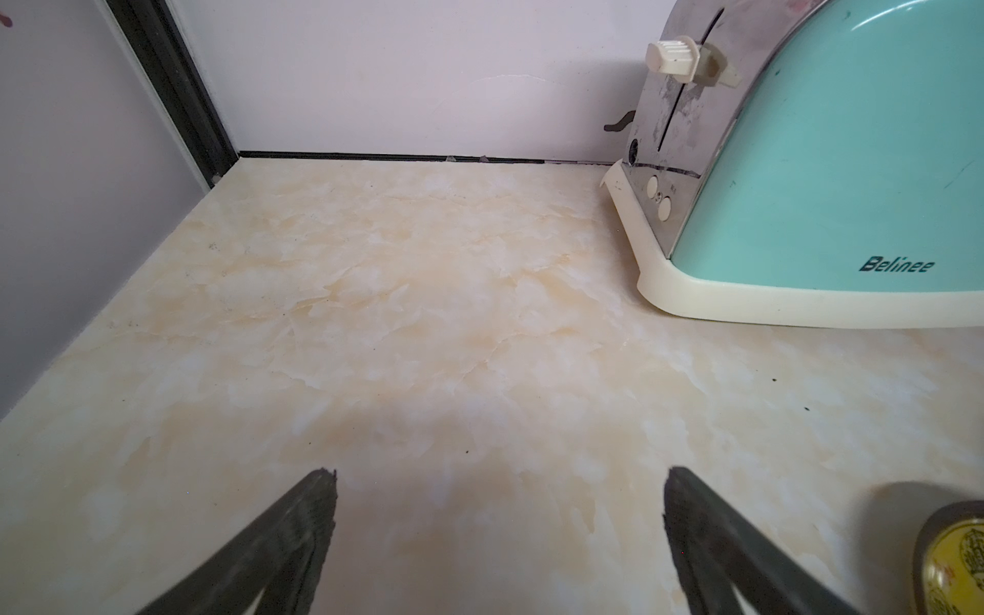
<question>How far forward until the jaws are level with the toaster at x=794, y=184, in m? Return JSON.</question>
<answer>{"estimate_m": 0.122}</answer>
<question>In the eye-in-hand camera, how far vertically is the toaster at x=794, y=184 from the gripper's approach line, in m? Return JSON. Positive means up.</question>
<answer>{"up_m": 0.055}</answer>
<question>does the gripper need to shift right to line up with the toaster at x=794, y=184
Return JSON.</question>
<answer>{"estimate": true}</answer>
